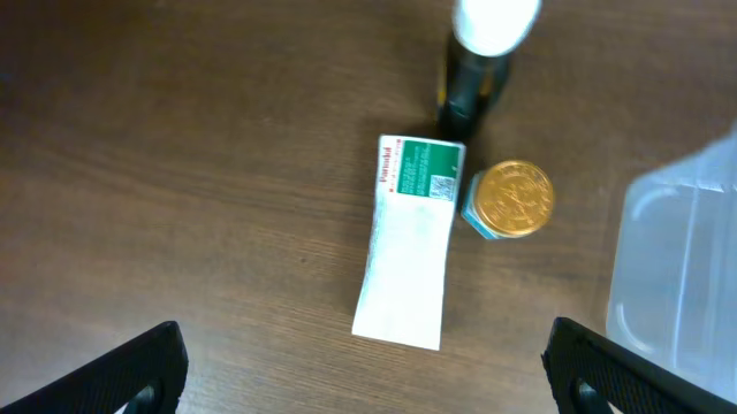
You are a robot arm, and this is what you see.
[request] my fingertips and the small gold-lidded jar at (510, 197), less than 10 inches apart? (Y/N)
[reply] Y
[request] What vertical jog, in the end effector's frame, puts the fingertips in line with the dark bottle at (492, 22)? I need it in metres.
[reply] The gripper should go 0.073 metres up.
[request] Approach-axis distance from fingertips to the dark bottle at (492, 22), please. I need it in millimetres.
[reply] Still 91 millimetres.
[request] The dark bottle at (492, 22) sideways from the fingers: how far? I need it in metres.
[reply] 0.048 metres right, more or less.
